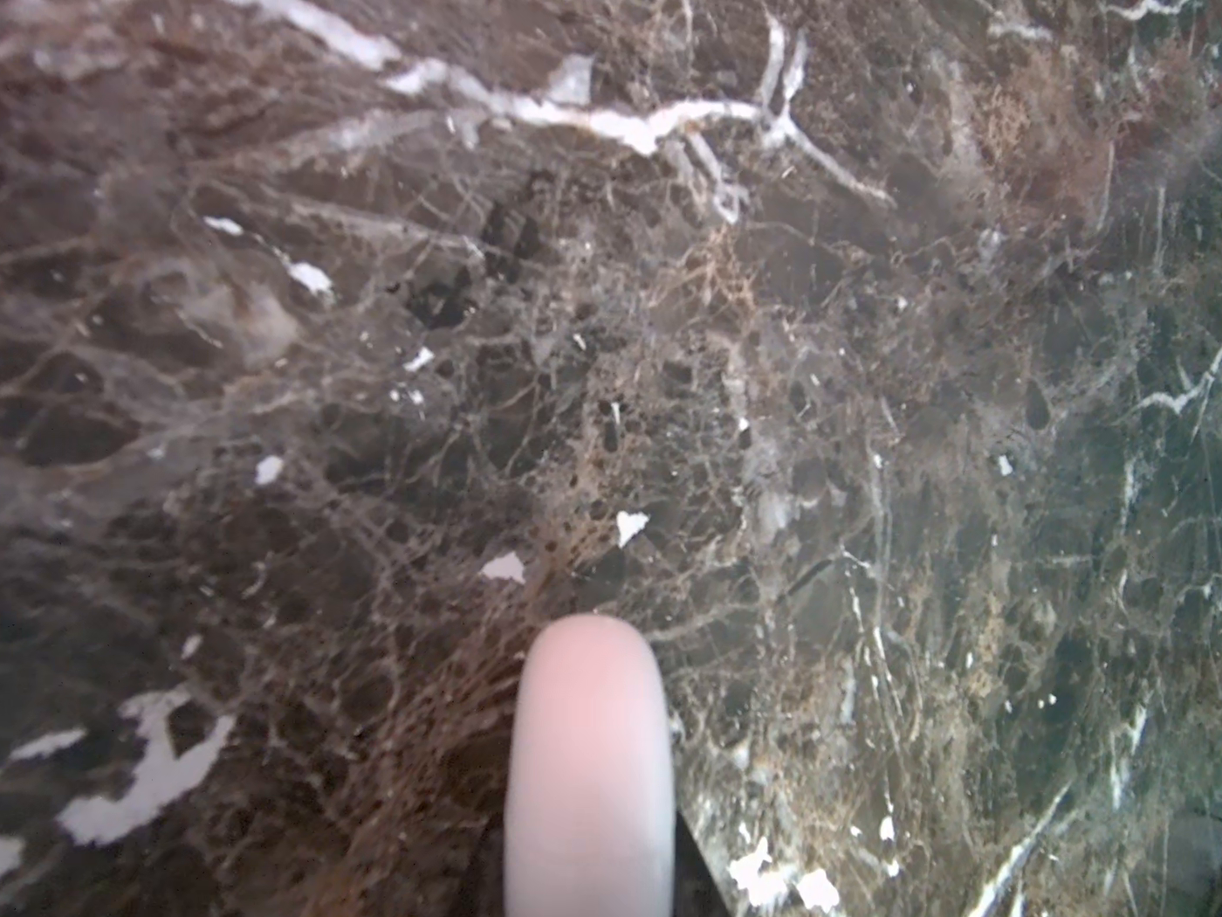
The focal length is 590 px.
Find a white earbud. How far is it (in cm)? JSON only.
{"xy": [591, 780], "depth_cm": 6.8}
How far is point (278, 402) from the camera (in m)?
0.090
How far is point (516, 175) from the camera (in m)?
0.111
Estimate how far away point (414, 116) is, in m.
0.101
